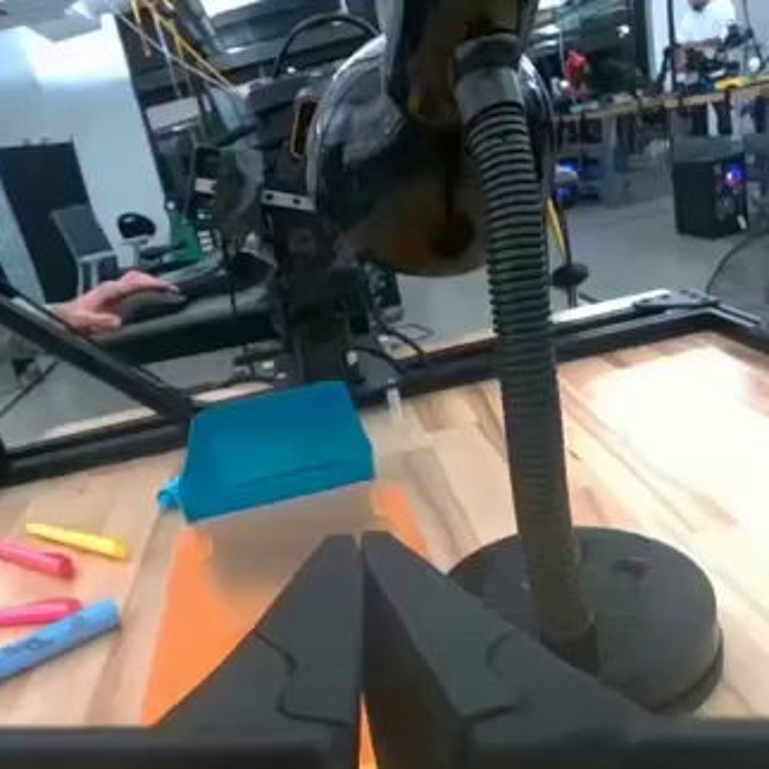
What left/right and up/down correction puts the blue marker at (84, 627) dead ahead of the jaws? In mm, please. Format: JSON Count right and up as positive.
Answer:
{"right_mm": -135, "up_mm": -220}
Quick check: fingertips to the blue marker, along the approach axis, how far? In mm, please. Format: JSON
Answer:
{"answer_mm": 304}
